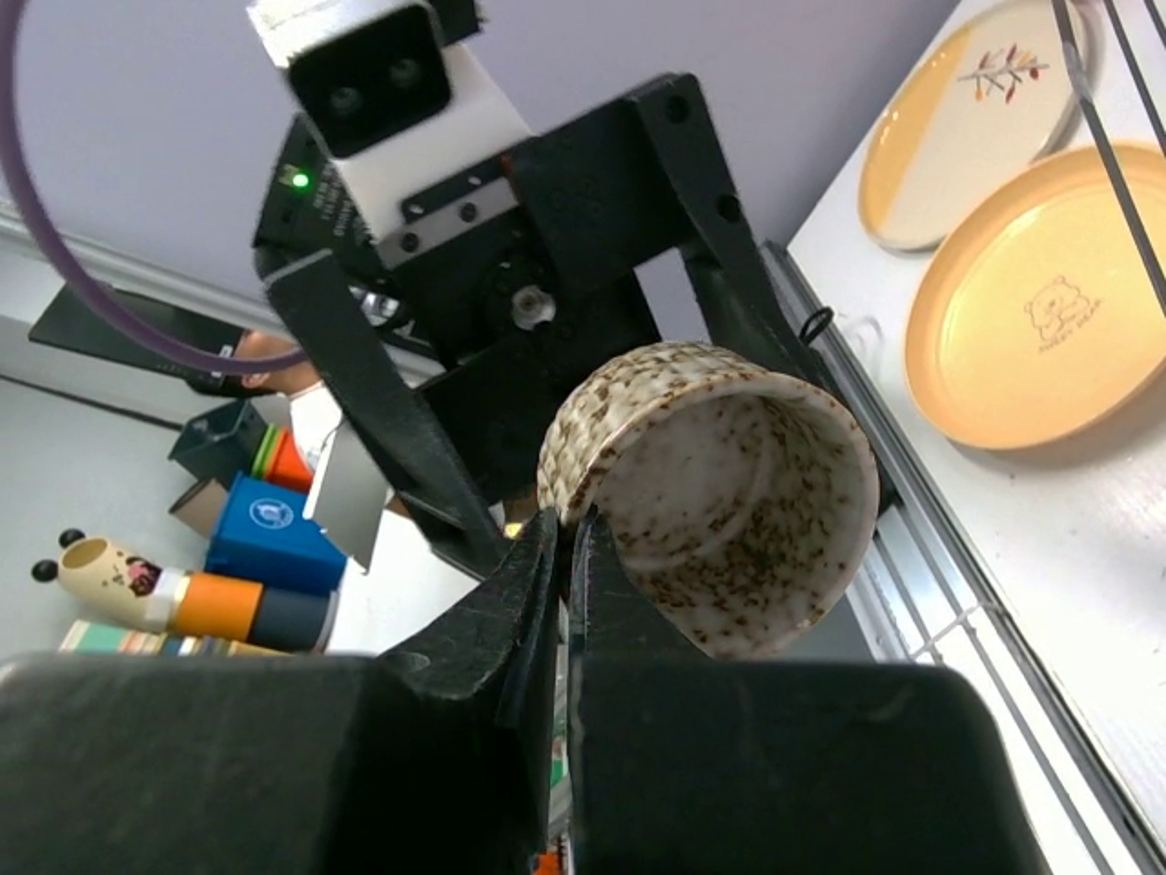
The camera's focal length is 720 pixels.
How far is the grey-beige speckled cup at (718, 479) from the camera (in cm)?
17.0
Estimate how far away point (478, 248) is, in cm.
22.6
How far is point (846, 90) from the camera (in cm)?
70.7
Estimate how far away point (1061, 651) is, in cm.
38.9
